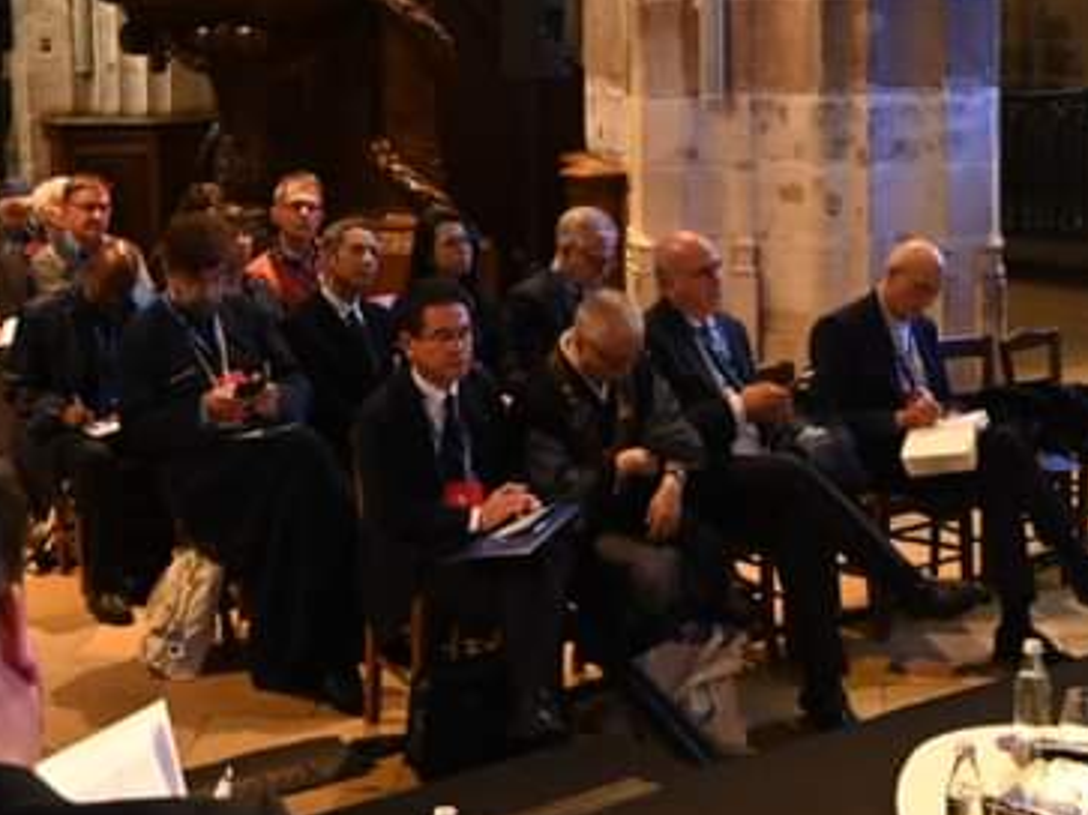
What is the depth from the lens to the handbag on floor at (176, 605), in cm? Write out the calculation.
Edge pixels: (214, 560), (156, 676)
Real size across the view ≈ 36.4 cm
Apparent size = √((214 - 156)² + (676 - 560)²) = 130 px
Focal length ≈ 2070 px
Depth = focal length · real size / apparent size = 2070 · 36.4 / 130 = 579.6 cm
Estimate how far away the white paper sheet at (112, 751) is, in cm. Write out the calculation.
Edge pixels: (37, 766), (183, 766)
Real size across the view ≈ 19.7 cm
Apparent size = 183 - 37 = 146 px
Depth = focal length · real size / apparent size = 2070 · 19.7 / 146 = 279.3 cm
